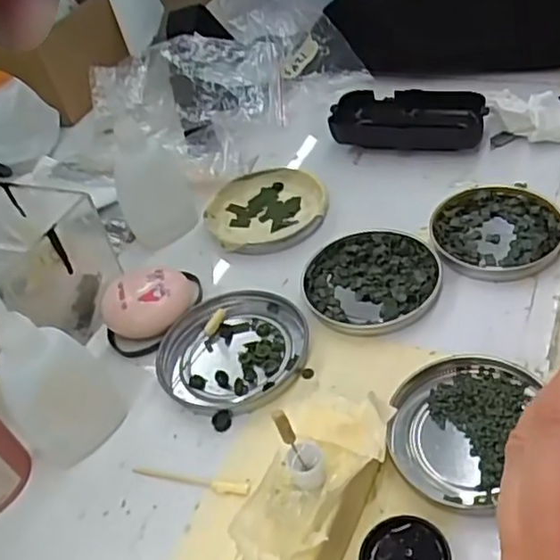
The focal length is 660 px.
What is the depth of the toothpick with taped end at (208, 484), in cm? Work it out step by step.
Opposite edges: (133, 471), (250, 486)
Real size ≈ 5.4 cm
Size in pixels = √((250 − 133)² + (486 − 471)²) = 118 px
Distance = focal length × real size ÷ size in pixels = 660 × 5.4 ÷ 118 = 30.2 cm
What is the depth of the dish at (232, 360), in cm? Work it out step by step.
Opposite edges: (156, 353), (309, 353)
Real size ≈ 8.2 cm
Size in pixels = 309 − 156 = 153 px
Distance = focal length × real size ÷ size in pixels = 660 × 8.2 ÷ 153 = 35.4 cm
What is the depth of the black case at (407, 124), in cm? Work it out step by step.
Opposite edges: (328, 117), (483, 123)
Real size ≈ 11.4 cm
Size in pixels = √((483 − 328)² + (123 − 117)²) = 155 px
Distance = focal length × real size ÷ size in pixels = 660 × 11.4 ÷ 155 = 48.5 cm
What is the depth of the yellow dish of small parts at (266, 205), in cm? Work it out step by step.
Opposite edges: (205, 226), (328, 195)
Real size ≈ 8.5 cm
Size in pixels = √((328 − 205)² + (226 − 195)²) = 127 px
Distance = focal length × real size ÷ size in pixels = 660 × 8.5 ÷ 127 = 44.2 cm
